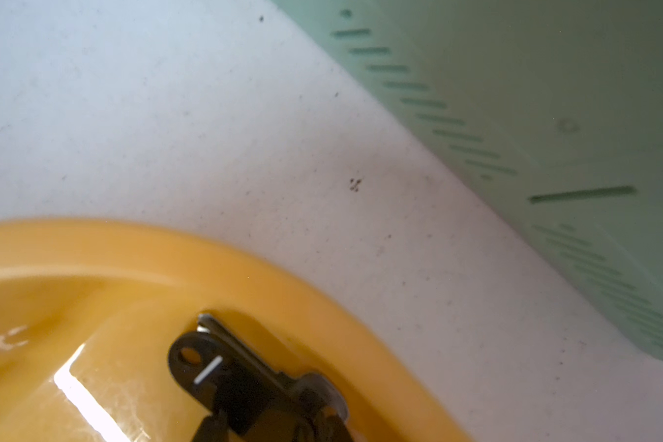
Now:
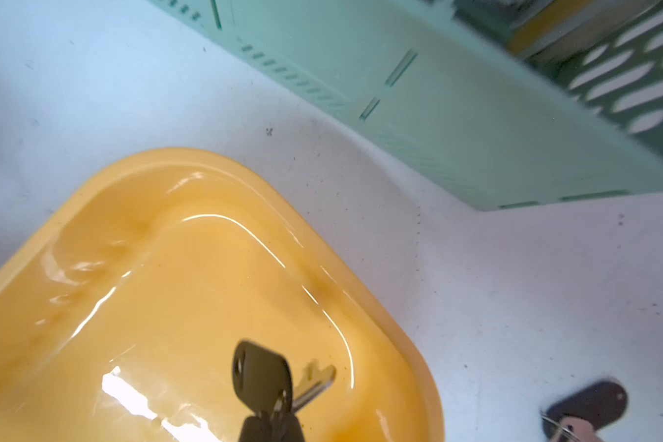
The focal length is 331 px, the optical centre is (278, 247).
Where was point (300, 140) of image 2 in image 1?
[403, 208]
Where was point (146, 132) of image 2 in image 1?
[137, 150]
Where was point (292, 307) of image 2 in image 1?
out of view
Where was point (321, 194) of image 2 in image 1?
[423, 301]
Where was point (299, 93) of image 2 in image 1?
[418, 129]
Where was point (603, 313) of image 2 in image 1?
out of view
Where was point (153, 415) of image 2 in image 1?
out of view
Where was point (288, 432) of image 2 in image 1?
on the gripper
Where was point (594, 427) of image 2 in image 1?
out of view
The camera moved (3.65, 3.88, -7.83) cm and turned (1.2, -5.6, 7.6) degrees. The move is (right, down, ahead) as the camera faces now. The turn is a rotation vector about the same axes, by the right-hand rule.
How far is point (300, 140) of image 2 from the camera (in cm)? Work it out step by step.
Match in image 1: (403, 208)
Lens distortion: small, but non-square pixels can throw off triangulation
Depth: about 18.1 cm
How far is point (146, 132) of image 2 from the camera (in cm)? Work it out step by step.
Match in image 1: (137, 150)
Lens distortion: small, but non-square pixels can throw off triangulation
Depth: about 17.8 cm
